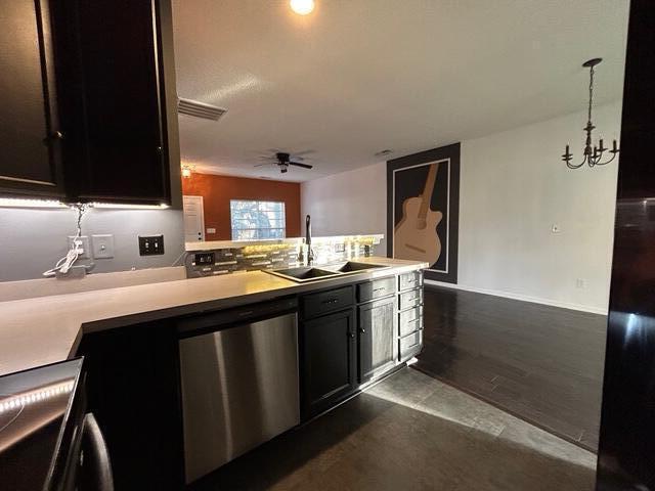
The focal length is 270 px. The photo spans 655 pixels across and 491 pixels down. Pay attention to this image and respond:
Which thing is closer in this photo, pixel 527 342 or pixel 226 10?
pixel 226 10

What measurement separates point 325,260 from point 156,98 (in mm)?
1665

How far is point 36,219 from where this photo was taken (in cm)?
133

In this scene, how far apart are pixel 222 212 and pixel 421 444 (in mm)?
6987

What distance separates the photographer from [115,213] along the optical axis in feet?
5.01

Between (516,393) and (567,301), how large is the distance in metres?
2.69

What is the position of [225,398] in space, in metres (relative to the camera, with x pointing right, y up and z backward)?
(-0.50, -0.75, -1.31)

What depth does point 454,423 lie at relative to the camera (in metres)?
1.69

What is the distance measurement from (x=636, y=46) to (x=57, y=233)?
256 cm

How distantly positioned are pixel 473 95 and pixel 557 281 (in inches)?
113

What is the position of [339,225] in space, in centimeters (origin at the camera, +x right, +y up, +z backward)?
(34, 58, -774)

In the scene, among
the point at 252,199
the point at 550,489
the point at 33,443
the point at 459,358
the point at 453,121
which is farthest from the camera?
the point at 252,199

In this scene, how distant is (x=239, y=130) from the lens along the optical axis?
4078mm

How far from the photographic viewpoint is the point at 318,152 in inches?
215

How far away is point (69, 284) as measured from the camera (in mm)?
1413

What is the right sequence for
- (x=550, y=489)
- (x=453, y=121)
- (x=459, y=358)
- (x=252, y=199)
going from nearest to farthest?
(x=550, y=489) → (x=459, y=358) → (x=453, y=121) → (x=252, y=199)

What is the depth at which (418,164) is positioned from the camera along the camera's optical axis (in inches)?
216

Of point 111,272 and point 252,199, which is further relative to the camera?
point 252,199

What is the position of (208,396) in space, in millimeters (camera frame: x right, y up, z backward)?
(-566, -716, -1262)

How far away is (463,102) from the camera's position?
10.6 ft

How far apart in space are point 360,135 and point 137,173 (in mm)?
3756

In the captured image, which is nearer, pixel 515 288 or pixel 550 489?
pixel 550 489

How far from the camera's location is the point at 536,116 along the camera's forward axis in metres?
3.63
